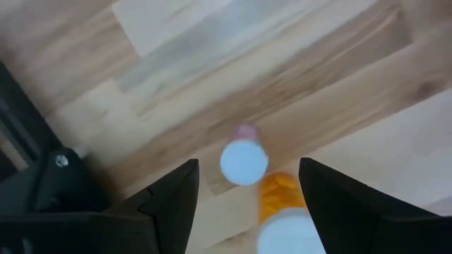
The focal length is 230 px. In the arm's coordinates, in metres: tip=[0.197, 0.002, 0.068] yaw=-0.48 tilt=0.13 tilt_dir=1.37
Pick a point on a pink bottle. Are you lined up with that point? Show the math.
Pink bottle: at (243, 161)
Going straight down, the gripper lands at: (247, 154)
Gap right in the picture ≈ -0.003 m
Gap up in the picture ≈ -0.004 m
Picture right, in the arm's axes = (cos(yaw), sin(yaw)) = (cos(-0.48), sin(-0.48)) = (0.887, -0.462)
Picture up, in the arm's axes = (-sin(yaw), cos(yaw)) = (0.462, 0.887)
Move = gap right · picture right + gap up · picture up = -0.003 · (0.887, -0.462) + (-0.004) · (0.462, 0.887) = (-0.005, -0.002) m
Goal = tip + move = (0.197, 0.002) + (-0.005, -0.002) = (0.192, 0.000) m
Distance to move = √((-0.005)² + (-0.002)²) = 0.005 m
Lined up (within 0.02 m)? 0.005 < 0.02, so yes
